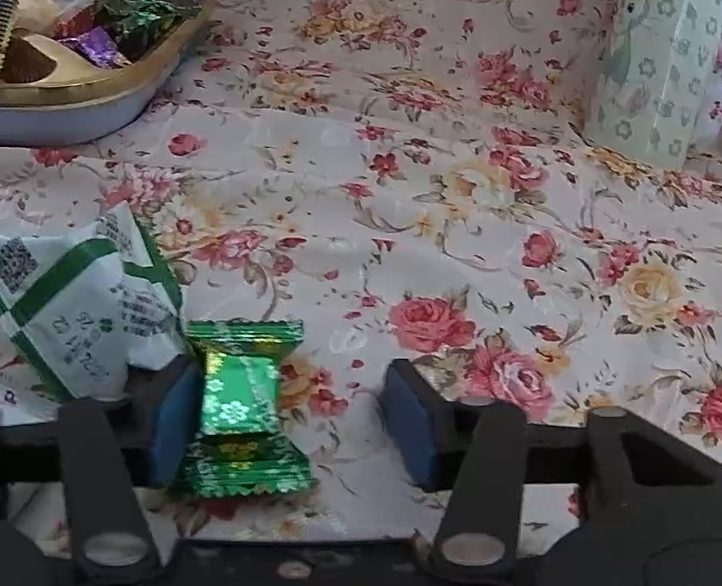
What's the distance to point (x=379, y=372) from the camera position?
0.174 m
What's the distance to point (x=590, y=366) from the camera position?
0.182 m
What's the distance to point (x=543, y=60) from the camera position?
0.358 m
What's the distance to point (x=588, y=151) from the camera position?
0.270 m
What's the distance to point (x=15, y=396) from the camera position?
0.146 m
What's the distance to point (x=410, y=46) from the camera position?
0.367 m
